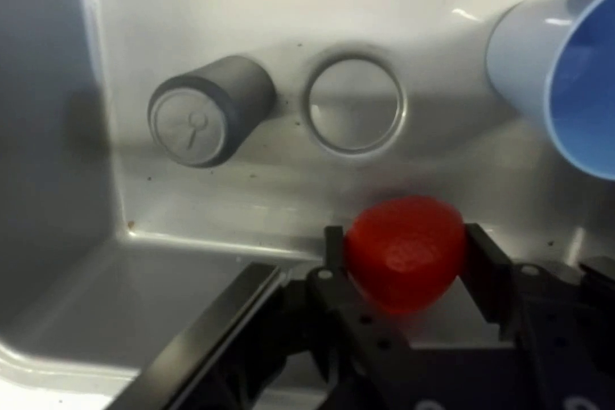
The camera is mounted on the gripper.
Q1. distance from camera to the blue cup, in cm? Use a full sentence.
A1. The distance from the camera to the blue cup is 14.4 cm.

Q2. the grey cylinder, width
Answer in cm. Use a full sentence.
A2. A gripper closing on the grey cylinder needs an opening of about 2.8 cm.

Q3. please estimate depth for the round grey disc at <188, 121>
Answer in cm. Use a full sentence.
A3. Seen from the camera, the round grey disc at <188, 121> lies at a depth of 12.5 cm.

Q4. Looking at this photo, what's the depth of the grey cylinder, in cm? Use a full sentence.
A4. The z-distance from the camera to the grey cylinder is 12.2 cm.

